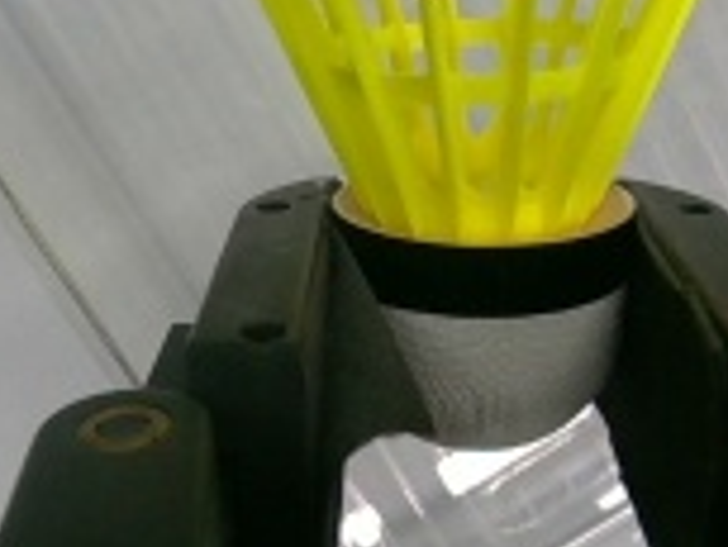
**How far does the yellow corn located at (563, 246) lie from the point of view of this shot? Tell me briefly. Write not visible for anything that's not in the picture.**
not visible

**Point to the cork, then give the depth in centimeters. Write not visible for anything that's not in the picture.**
(497, 354), 9.3cm

